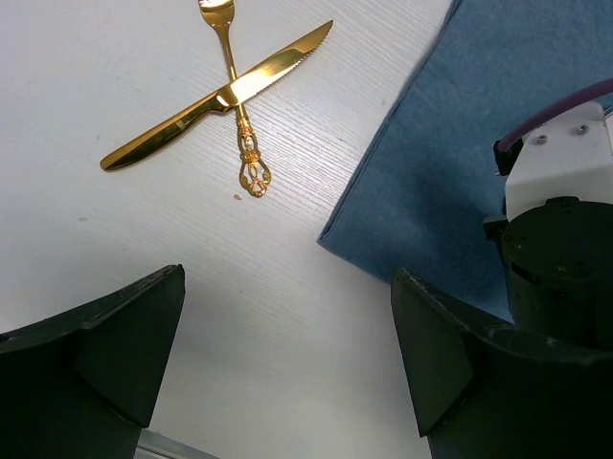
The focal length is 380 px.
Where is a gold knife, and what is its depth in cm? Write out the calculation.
Position in the image: (233, 95)
Edges: (106, 170), (323, 38)
Apparent span = sqrt((323 - 106)^2 + (170 - 38)^2) = 254 px
Physical span: about 20.5 cm
Distance = focal length * physical span / apparent span = 380 * 20.5 / 254 = 30.7 cm
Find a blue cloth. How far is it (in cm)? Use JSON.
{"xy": [505, 57], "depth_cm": 34.7}
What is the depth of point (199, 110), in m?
0.298
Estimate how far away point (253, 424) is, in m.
0.328
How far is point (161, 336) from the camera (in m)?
0.127
